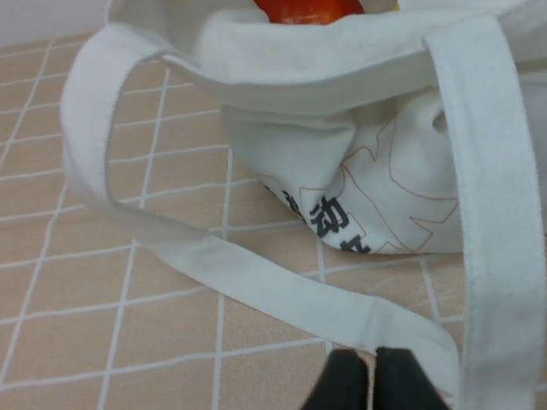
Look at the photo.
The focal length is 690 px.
Q: Report the depth value at the surface at (285, 327). Report lengths in mm. Return JSON.
A: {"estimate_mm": 299}
Q: Report the depth value at the surface at (396, 128). Report lengths in mm. Return JSON.
A: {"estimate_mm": 272}
Q: Report the depth value at the surface at (286, 352). Report lengths in mm. Return JSON.
A: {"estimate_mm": 289}
Q: Report the depth value at the surface at (263, 105). Report lengths in mm. Return JSON.
A: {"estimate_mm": 269}
Q: Report the depth value at the surface at (101, 316). Report lengths in mm. Return JSON.
A: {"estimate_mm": 325}
Q: Report the depth value at the surface at (150, 1). Report lengths in mm. Return JSON.
A: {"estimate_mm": 281}
